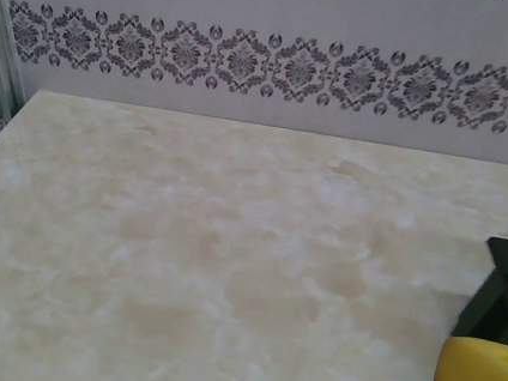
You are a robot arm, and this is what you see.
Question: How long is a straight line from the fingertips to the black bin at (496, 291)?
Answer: 27.0 centimeters

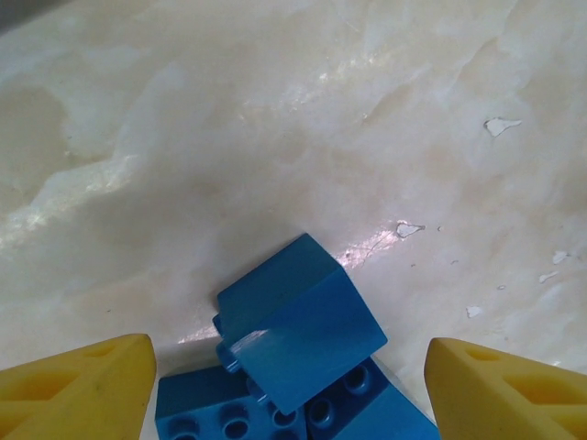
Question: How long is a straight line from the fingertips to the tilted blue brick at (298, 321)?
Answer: 0.9 centimeters

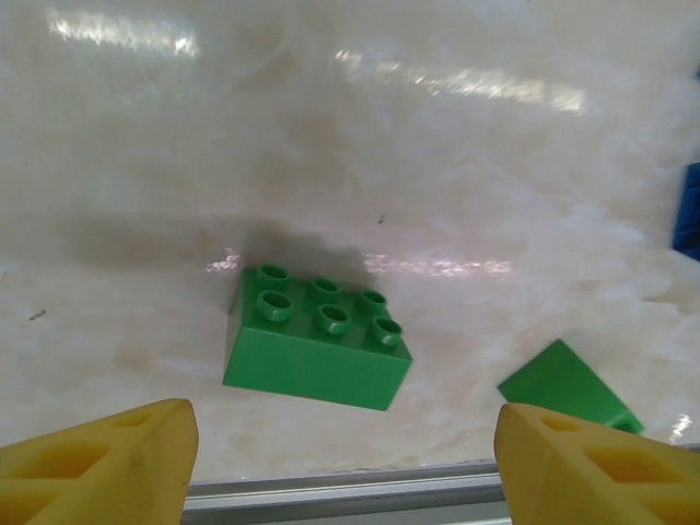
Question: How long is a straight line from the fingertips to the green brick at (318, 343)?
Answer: 2.2 centimeters

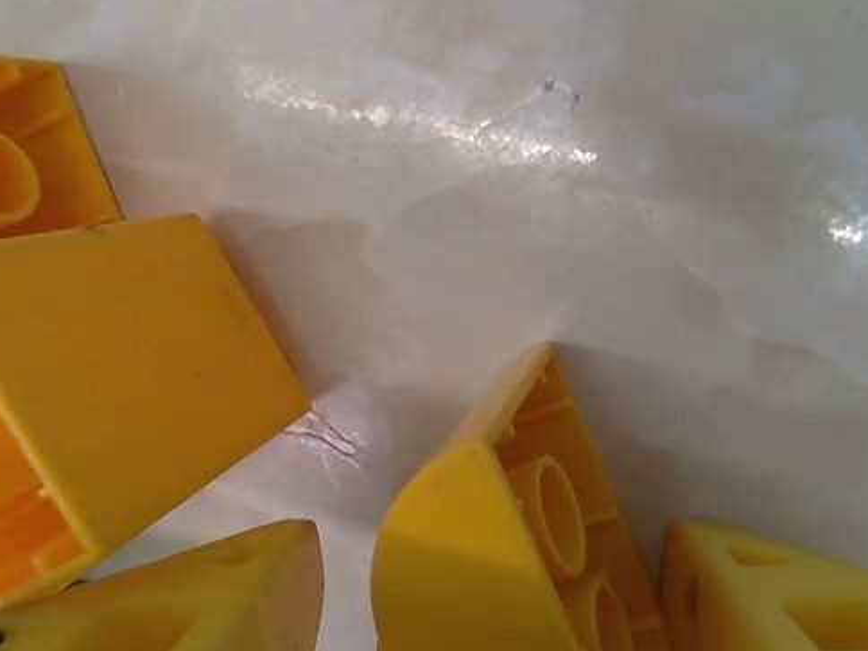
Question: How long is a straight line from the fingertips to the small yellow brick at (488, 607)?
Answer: 2.9 centimeters

